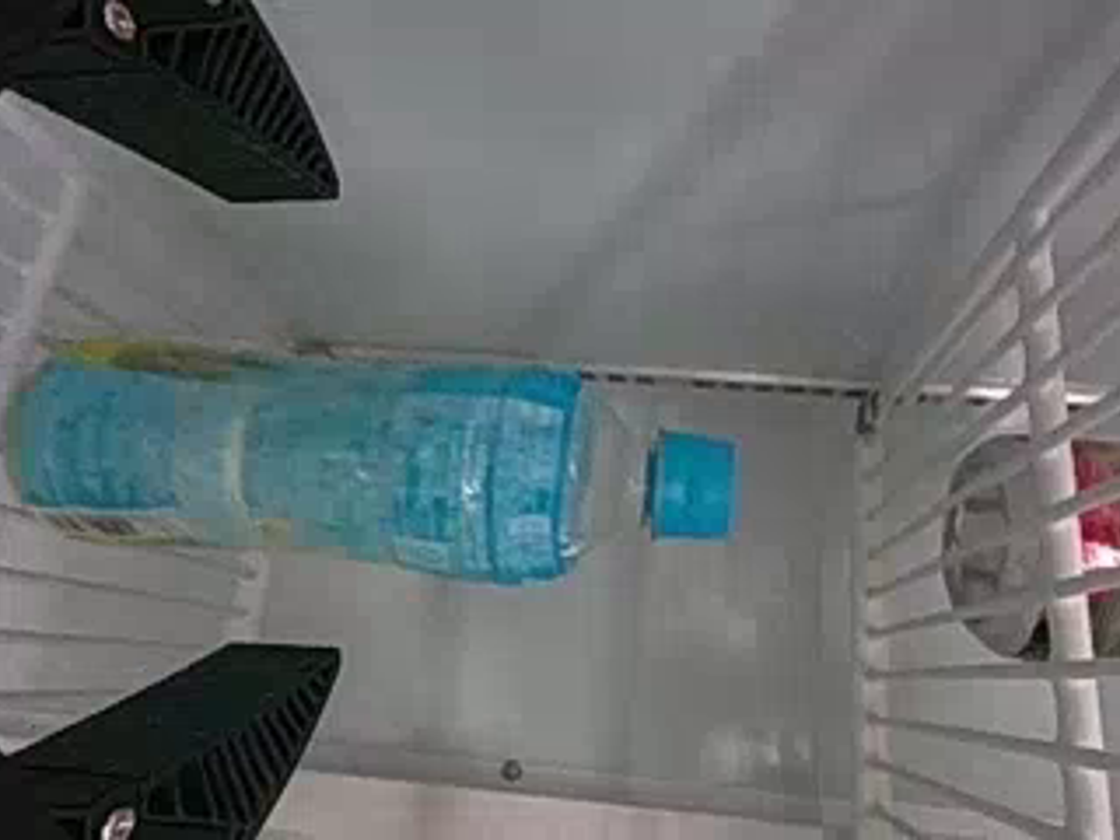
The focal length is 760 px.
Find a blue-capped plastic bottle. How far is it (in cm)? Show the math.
Location: (463, 474)
Edges: (10, 447), (734, 488)
Size in pixels = √((734 - 10)² + (488 - 447)²) = 725 px
True size ≈ 20.1 cm
Depth = focal length × true size / size in pixels = 760 × 20.1 / 725 = 21.1 cm
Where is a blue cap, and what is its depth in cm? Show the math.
Location: (694, 474)
Edges: (693, 435), (693, 537)
Size in pixels = 537 - 435 = 102 px
True size ≈ 2.8 cm
Depth = focal length × true size / size in pixels = 760 × 2.8 / 102 = 20.9 cm
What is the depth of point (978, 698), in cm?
34.4
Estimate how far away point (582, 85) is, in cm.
19.1
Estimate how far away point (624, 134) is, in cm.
20.7
